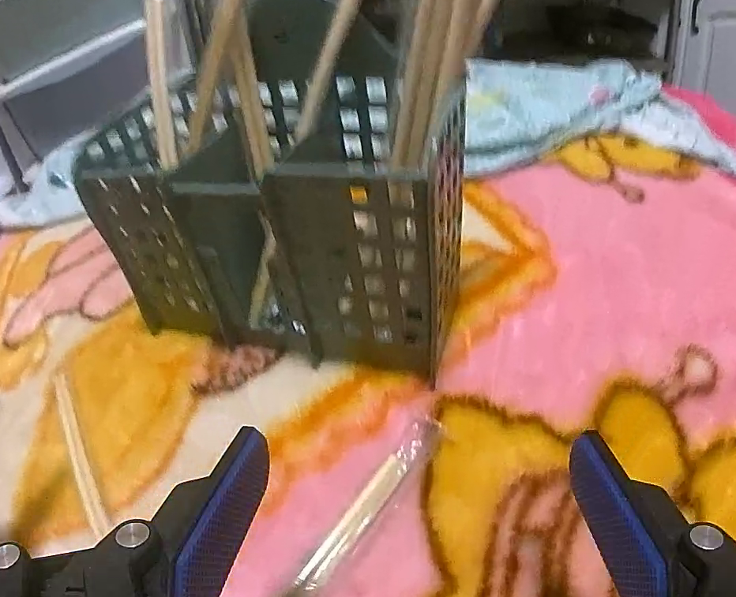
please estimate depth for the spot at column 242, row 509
Roughly 0.095 m

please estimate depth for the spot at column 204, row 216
Roughly 0.195 m

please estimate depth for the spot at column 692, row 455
Roughly 0.168 m

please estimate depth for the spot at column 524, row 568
Roughly 0.151 m

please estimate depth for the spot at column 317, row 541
Roughly 0.171 m

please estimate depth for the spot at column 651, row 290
Roughly 0.241 m

